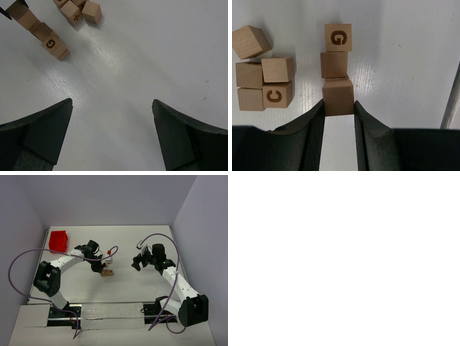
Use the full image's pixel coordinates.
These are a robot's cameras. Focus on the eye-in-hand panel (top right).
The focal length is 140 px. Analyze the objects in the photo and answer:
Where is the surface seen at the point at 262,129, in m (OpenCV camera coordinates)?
(-0.133, 0.068, 0.220)

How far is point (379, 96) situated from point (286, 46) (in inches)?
6.26

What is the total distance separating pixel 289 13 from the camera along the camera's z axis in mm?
182

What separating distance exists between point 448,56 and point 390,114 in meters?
0.132

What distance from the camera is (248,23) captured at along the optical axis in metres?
0.180

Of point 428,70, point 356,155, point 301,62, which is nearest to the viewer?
point 301,62

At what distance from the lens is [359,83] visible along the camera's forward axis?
0.218m

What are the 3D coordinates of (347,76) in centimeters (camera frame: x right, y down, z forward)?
(0.3, -1.3, 17.4)

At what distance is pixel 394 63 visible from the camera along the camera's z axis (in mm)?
215

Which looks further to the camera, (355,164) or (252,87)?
(355,164)

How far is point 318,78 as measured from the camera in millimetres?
209

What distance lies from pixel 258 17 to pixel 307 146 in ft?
0.604

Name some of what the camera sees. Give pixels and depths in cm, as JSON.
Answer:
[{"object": "plain top cube", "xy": [338, 96], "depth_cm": 14.1}, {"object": "wood block tower", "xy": [334, 64], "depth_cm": 16.3}]

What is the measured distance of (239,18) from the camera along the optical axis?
0.581 ft

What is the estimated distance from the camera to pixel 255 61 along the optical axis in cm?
19.1

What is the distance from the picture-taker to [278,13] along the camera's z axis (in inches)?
7.09

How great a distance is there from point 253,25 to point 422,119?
302 mm

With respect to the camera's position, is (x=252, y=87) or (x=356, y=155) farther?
(x=356, y=155)
